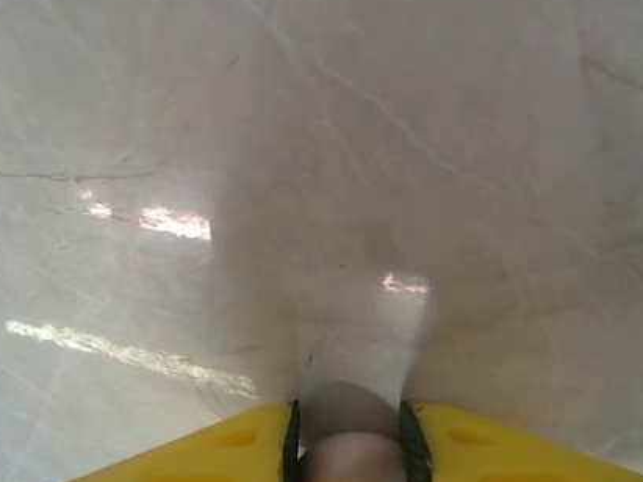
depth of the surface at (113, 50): 7 centimeters
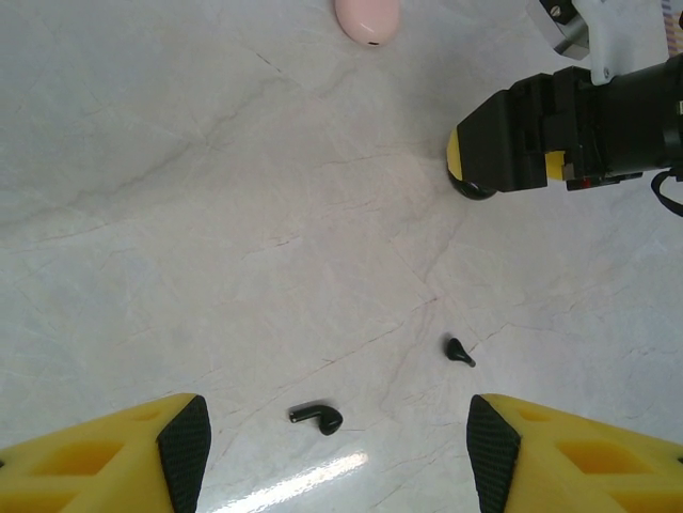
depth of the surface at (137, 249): 21 centimeters
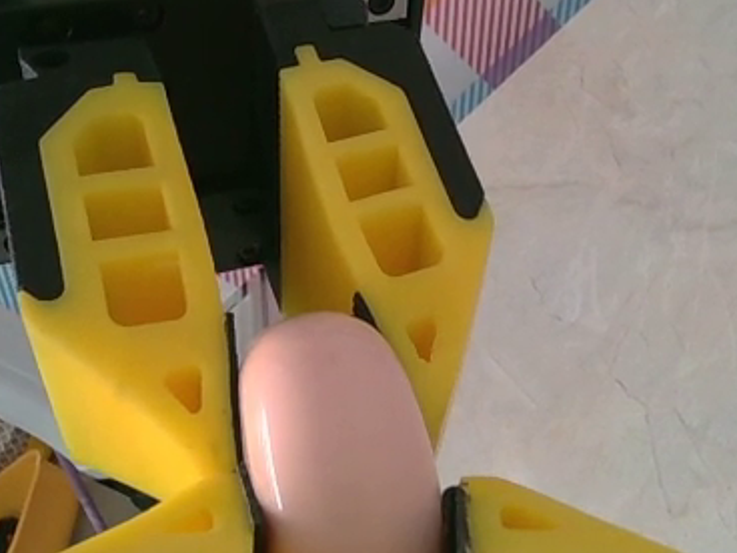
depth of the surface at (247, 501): 8 centimeters
